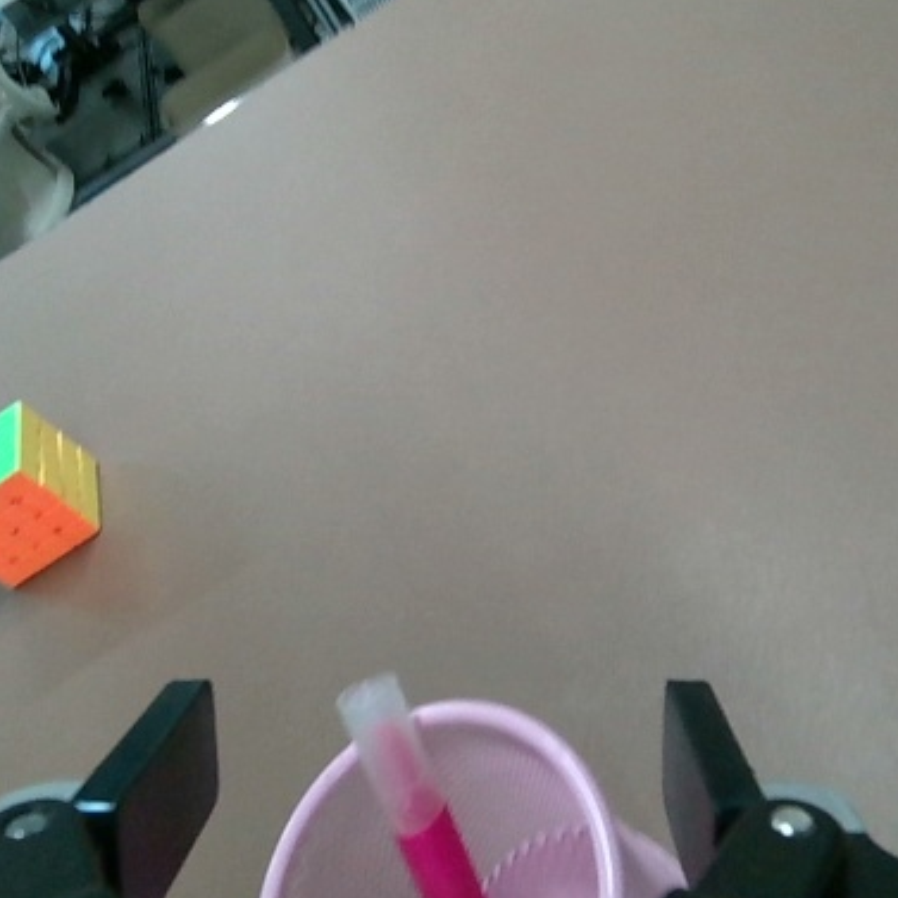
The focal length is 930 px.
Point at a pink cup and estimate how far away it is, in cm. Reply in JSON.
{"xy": [572, 882], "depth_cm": 27.8}
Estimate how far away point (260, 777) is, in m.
0.358
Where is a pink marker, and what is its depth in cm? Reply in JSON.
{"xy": [377, 715], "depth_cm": 22.0}
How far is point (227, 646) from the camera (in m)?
0.405
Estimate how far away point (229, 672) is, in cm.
39.6
